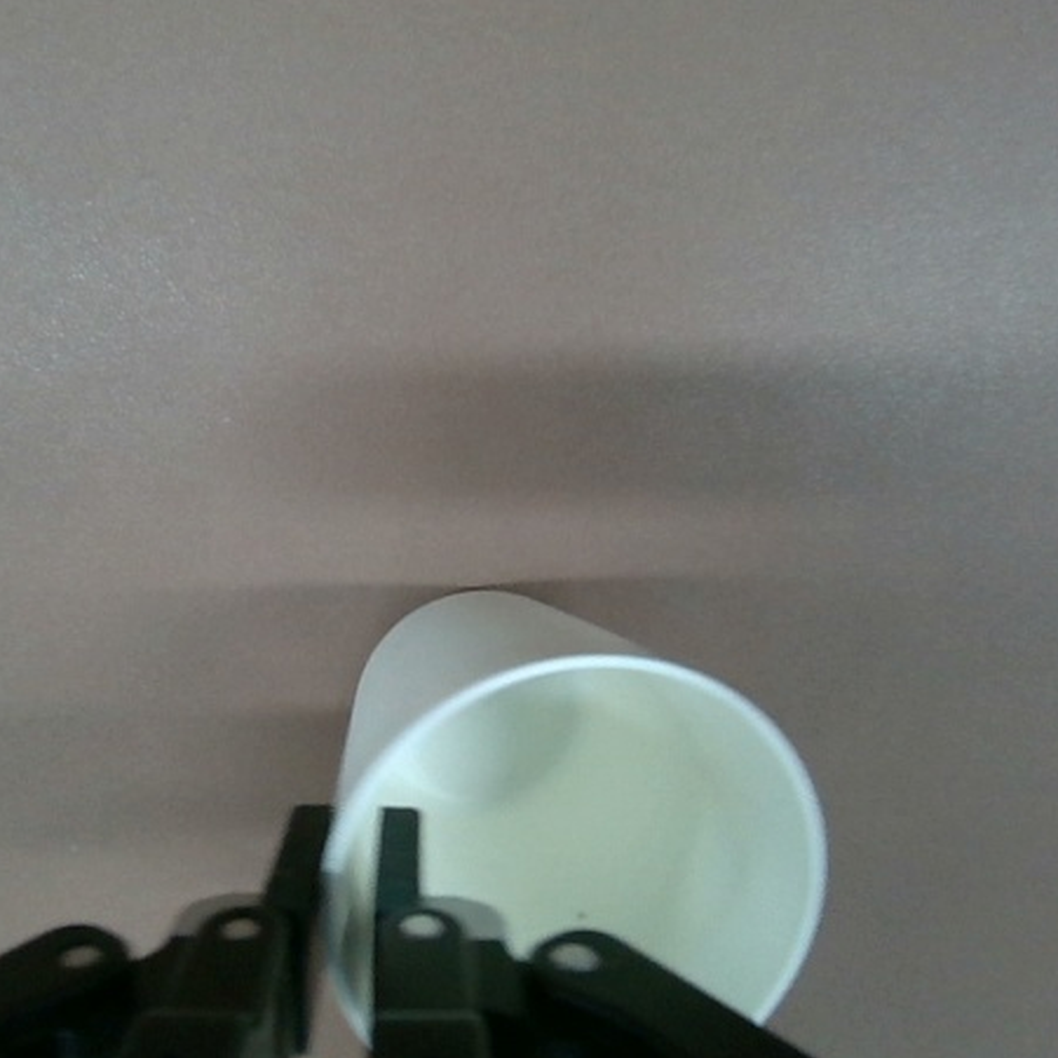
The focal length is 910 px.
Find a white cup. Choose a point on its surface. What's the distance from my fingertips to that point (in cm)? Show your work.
Where the fingertips would meet: pixel (353, 893), depth ≈ 16.4 cm
White cup: pixel (599, 787), depth ≈ 20.4 cm
Forward = object depth - fingertip depth = 20.4 - 16.4 = 4.0 cm
Right of the fingertips ≈ 5.3 cm
Down from the fingertips ≈ -0.9 cm
Straight-line distance = sqrt(forward^2 + right^2 + down^2) = sqrt(4.0^2 + 5.3^2 + (-0.9)^2) = 6.7 cm
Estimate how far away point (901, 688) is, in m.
0.220
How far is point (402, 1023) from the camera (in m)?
0.092
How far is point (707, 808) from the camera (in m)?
0.173
